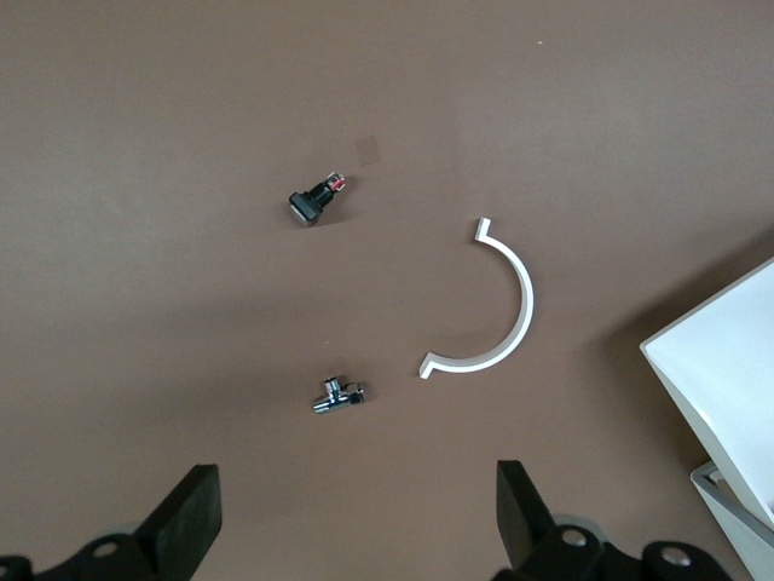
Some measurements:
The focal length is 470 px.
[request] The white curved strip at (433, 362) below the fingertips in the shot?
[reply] no
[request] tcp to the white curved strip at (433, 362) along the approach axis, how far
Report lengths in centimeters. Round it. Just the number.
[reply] 37
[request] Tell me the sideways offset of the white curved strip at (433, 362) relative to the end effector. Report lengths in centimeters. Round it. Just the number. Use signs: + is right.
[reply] +6
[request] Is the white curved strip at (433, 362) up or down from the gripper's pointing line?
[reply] down
